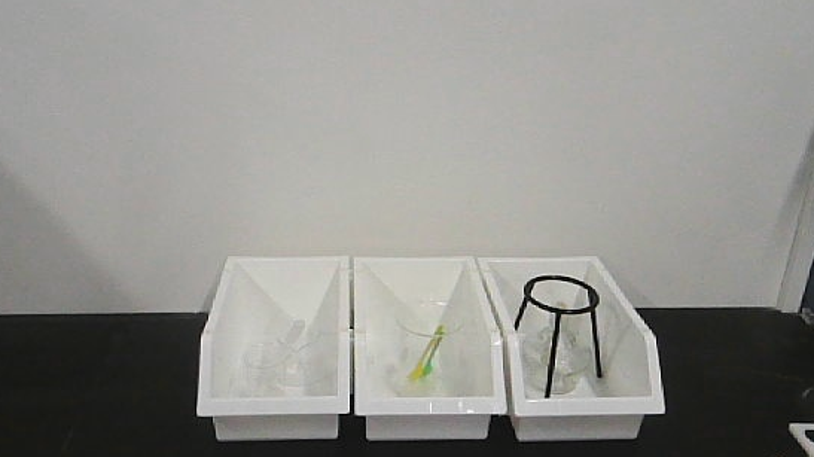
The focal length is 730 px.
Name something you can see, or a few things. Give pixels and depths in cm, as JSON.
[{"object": "glass beaker in middle bin", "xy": [423, 335], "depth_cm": 94.1}, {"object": "yellow green dropper", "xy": [423, 369], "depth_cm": 86.0}, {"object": "glassware in left bin", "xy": [281, 368], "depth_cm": 88.0}, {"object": "glass flask in right bin", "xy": [573, 377], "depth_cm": 86.5}, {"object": "black wire tripod stand", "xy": [529, 301], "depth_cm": 92.7}]
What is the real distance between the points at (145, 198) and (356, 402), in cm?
40.8
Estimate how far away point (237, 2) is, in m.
0.854
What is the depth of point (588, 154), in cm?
93.9
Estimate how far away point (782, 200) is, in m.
0.972
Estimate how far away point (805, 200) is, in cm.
96.0
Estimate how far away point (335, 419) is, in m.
0.760
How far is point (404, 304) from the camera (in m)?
0.940
